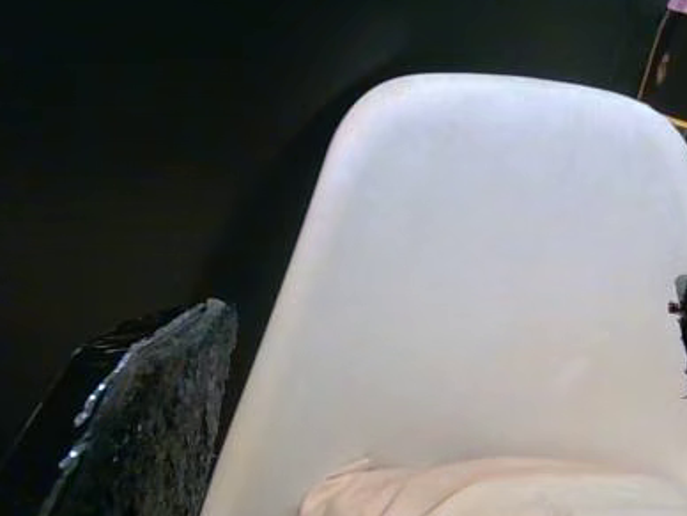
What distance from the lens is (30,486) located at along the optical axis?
63 mm

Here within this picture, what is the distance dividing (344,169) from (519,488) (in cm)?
22.5

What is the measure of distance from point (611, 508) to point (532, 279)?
15.1cm

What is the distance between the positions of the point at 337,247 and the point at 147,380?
1.088 ft

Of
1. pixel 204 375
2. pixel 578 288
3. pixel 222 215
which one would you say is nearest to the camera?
pixel 204 375

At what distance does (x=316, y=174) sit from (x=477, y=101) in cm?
10.5

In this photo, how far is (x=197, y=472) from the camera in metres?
0.098

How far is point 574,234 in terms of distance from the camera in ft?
1.549

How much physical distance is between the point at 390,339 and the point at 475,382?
0.081m

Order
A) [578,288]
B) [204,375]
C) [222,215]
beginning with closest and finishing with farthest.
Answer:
[204,375] < [222,215] < [578,288]

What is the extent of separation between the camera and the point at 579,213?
468mm

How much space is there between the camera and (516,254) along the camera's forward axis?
0.465 meters

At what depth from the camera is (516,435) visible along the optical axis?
51.7 centimetres

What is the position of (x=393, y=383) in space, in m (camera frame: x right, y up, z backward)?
(0.033, -0.081, -0.466)

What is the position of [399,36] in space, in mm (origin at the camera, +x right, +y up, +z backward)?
(33, 131, -424)

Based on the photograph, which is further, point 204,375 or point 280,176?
point 280,176

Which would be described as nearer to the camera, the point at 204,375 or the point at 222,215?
the point at 204,375

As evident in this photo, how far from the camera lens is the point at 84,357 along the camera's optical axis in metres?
0.079

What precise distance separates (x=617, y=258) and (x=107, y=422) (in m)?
0.464

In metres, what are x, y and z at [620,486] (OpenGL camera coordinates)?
(0.183, -0.151, -0.468)

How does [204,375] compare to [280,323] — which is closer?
[204,375]

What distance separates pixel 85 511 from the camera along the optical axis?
6.5 cm

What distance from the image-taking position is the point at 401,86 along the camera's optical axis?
0.402 meters
